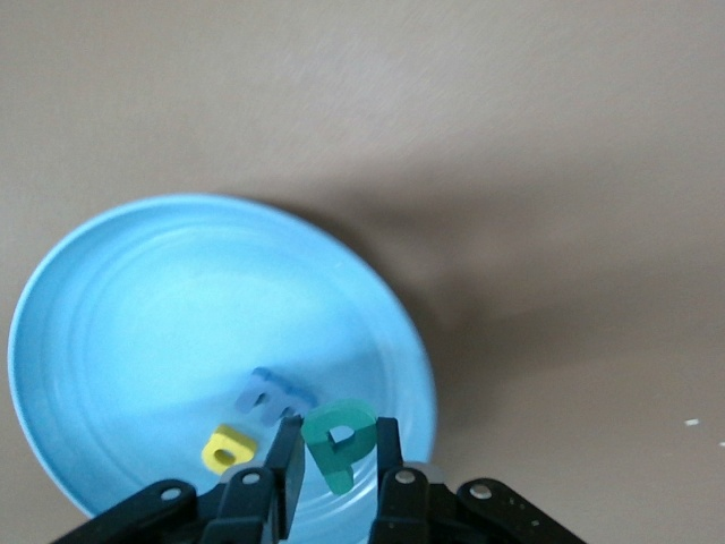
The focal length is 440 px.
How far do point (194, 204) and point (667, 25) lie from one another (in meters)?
0.197

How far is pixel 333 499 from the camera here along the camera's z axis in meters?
0.224

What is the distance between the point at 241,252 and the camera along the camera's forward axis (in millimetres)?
193

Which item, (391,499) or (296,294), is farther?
(296,294)

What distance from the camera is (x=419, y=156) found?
0.186 metres

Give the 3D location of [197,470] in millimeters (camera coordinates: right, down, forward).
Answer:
(-89, 102, 230)

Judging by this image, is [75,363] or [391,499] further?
[75,363]

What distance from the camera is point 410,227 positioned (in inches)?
7.68

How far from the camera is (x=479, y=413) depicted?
21.9 centimetres

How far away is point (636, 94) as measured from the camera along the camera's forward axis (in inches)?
6.87

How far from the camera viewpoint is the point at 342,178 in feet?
0.626

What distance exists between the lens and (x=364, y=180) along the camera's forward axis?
0.625ft

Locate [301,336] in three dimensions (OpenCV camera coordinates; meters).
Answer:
(-0.030, 0.027, 0.204)

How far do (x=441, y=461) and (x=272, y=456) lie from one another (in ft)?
0.408

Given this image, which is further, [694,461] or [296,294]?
[694,461]

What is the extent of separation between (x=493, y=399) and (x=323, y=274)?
105 millimetres

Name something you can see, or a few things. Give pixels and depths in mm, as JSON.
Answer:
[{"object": "round glossy blue plate", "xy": [136, 295], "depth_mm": 204}]

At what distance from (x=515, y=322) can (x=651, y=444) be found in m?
0.098
